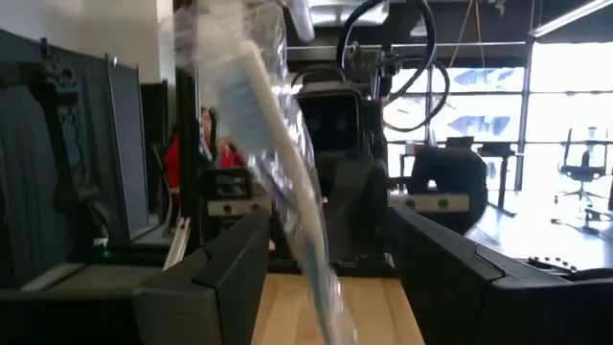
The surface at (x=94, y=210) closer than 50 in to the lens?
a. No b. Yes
b. Yes

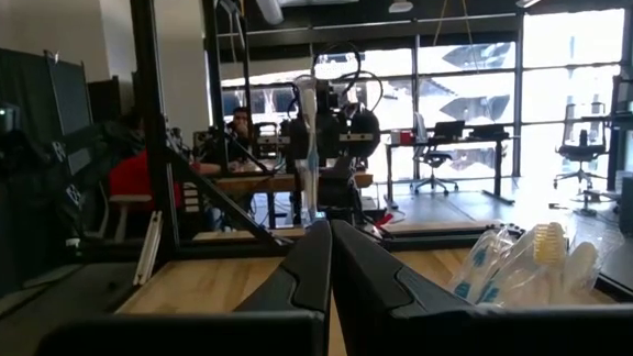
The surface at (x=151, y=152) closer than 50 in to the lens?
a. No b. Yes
b. Yes

